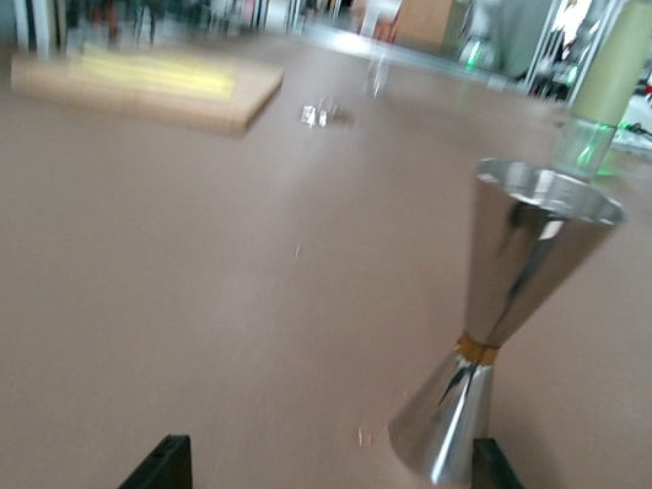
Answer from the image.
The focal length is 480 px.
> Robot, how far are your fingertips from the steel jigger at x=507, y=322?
The gap is 7.3 cm.
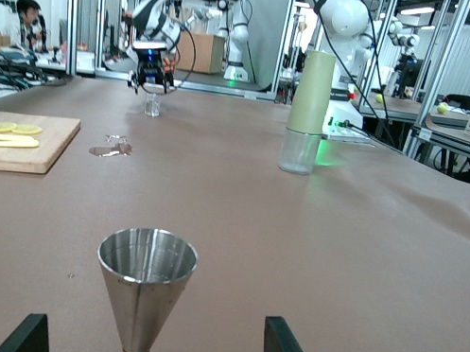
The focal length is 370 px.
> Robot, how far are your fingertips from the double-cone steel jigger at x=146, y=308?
The gap is 1.0 cm.
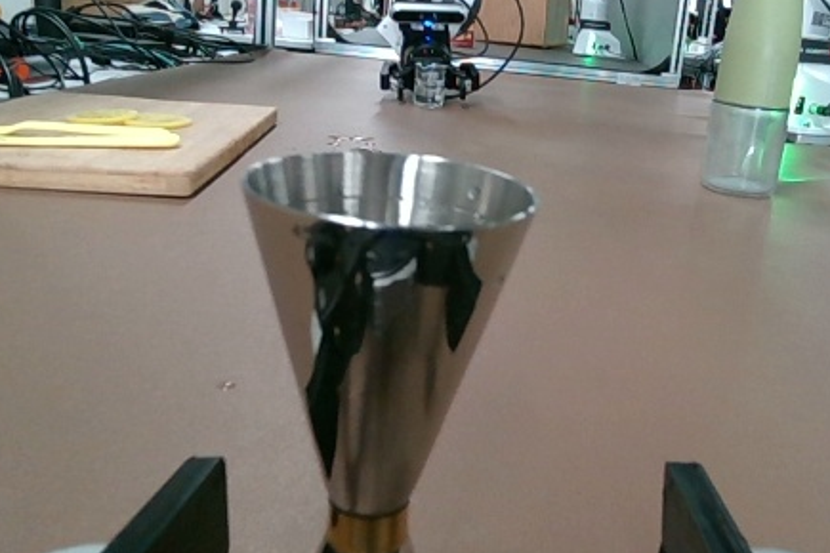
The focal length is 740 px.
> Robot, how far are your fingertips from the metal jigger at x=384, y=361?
The gap is 6.8 cm.
